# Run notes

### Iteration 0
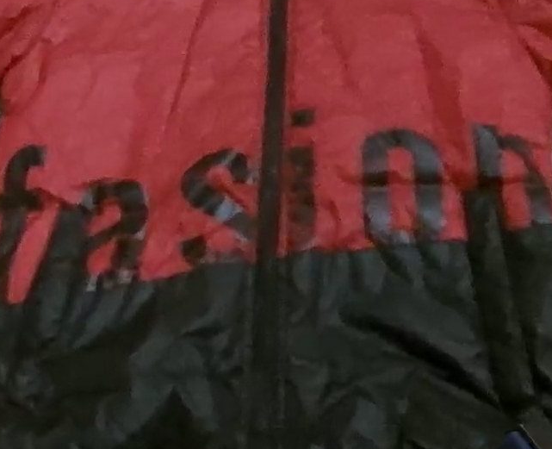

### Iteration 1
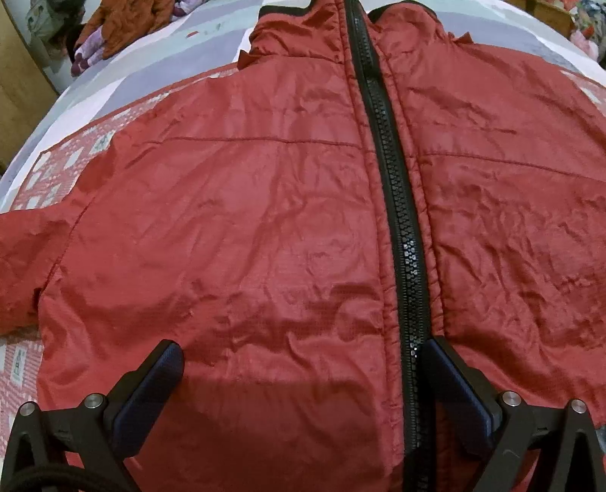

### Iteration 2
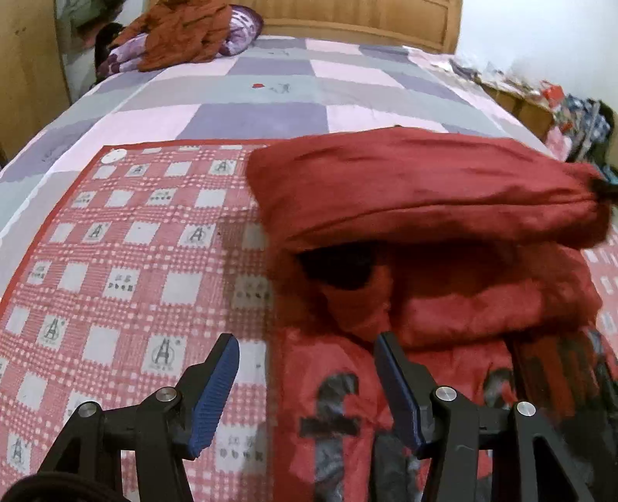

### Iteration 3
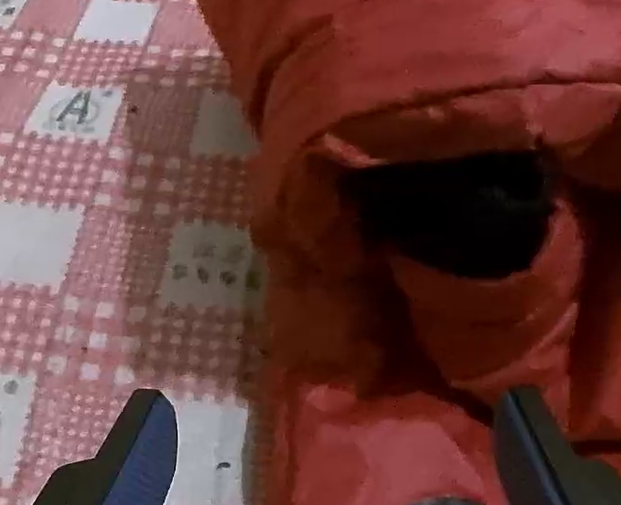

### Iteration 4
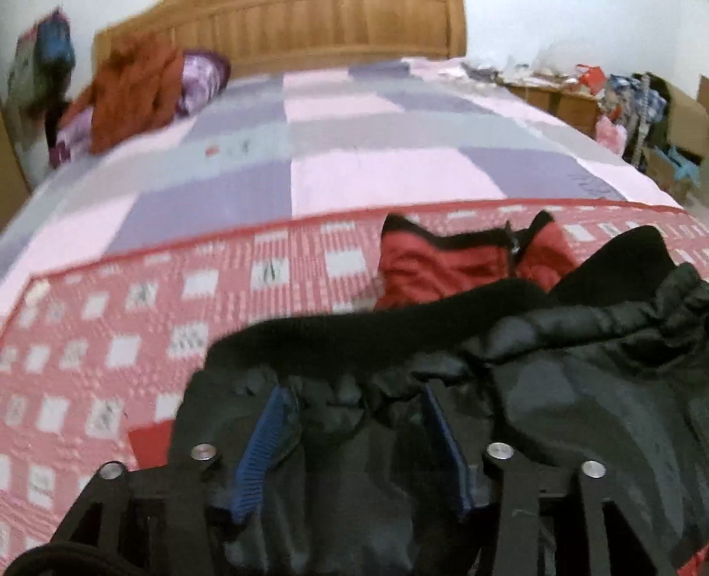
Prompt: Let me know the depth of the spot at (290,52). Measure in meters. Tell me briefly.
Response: Approximately 1.193 m.

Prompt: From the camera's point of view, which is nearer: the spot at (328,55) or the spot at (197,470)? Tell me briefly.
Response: I'd say the spot at (197,470).

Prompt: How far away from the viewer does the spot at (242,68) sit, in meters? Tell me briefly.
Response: Depth: 1.196 m.

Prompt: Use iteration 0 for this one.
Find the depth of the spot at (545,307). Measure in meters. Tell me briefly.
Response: About 0.334 m.

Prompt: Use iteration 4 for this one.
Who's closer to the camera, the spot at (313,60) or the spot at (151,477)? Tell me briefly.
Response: That's the spot at (151,477).

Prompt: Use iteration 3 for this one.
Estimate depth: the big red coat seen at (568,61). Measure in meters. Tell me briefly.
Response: Close to 0.125 m.

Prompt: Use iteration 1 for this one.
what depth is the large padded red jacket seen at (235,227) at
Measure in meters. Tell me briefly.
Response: The depth is 0.118 m.

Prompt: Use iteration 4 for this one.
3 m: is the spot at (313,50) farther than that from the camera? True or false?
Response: False.

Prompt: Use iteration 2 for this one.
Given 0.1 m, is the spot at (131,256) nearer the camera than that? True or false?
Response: False.

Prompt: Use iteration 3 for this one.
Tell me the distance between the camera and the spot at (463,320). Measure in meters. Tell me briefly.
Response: Roughly 0.160 m.

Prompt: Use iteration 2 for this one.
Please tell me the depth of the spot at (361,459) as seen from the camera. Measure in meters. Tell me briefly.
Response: I'd say 0.125 m.

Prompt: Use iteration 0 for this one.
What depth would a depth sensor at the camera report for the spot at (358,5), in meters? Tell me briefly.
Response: 0.433 m from the camera.

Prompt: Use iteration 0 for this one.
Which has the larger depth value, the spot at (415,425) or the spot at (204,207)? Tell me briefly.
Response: It's the spot at (204,207).

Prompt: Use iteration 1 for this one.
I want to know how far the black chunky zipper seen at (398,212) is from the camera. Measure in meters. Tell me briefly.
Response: Roughly 0.114 m.

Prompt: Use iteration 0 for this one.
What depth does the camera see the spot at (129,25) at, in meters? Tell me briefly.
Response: Estimated at 0.448 m.

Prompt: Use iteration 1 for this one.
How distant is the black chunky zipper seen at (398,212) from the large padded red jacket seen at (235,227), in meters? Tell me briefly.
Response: I'd say 0.082 m.

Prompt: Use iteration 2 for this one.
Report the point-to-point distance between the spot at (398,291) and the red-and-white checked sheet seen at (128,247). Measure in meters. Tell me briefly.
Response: Just about 0.285 m.

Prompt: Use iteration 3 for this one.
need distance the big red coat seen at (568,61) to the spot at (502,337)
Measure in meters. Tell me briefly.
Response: Approximately 0.078 m.

